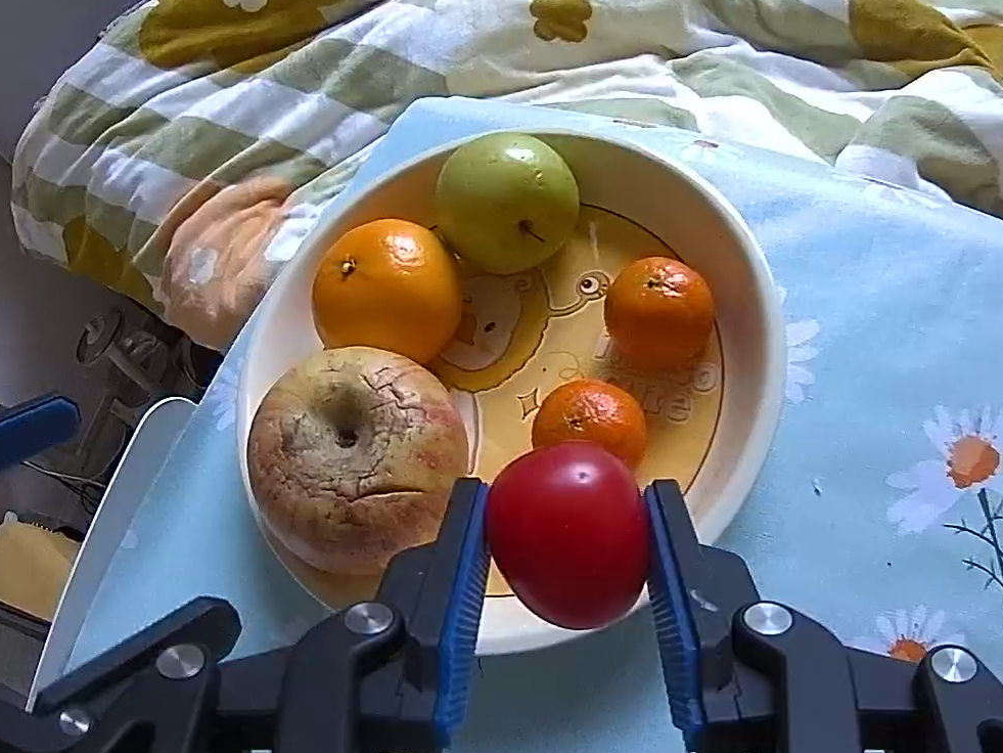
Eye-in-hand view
The direct distance between the green apple at (505, 194) and the small red tomato at (567, 531) works out to 0.145 meters.
For the small red tomato at (567, 531), the width is 0.028 meters.
The true width of the green apple at (505, 194) is 0.055 meters.
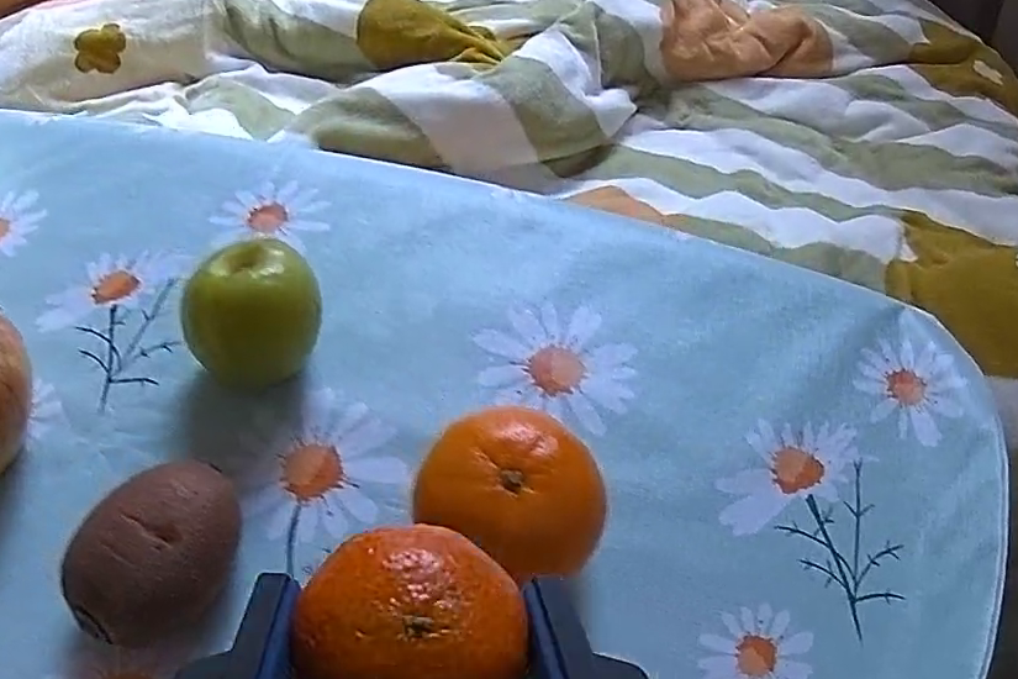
The direct distance between the green apple at (254, 293) and the tangerine at (405, 626) works out to 0.170 meters.
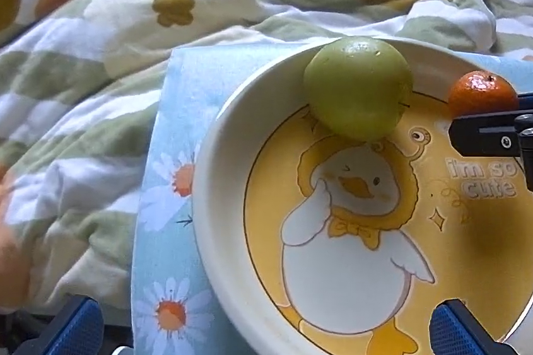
The direct distance between the orange at (479, 91) and the green apple at (357, 82) works out to 0.060 meters.
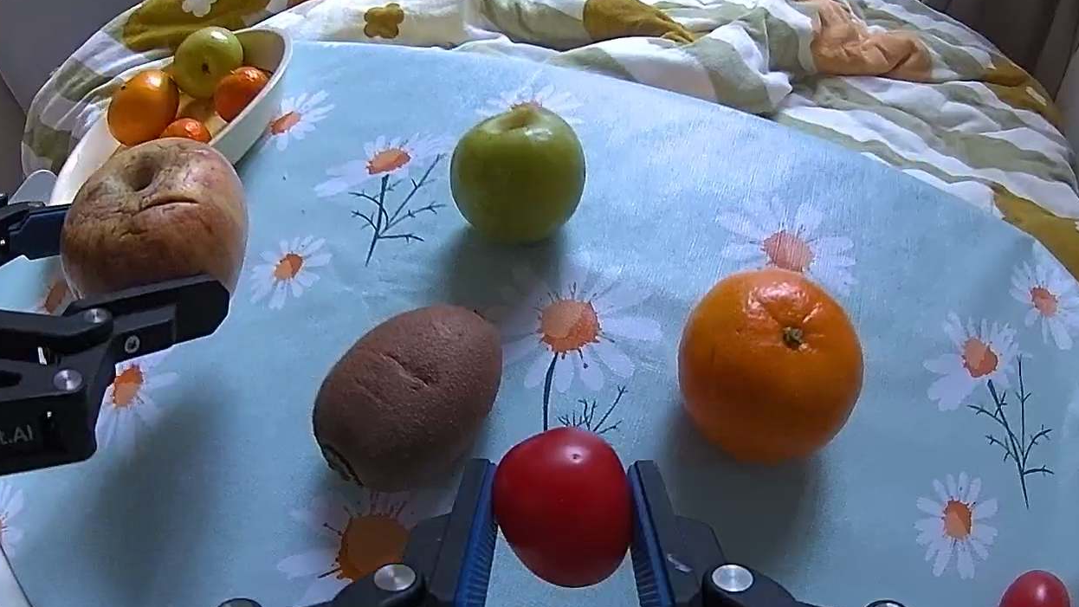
The direct distance between the green apple at (520, 164) and the small orange citrus at (770, 367) works out to 0.105 meters.
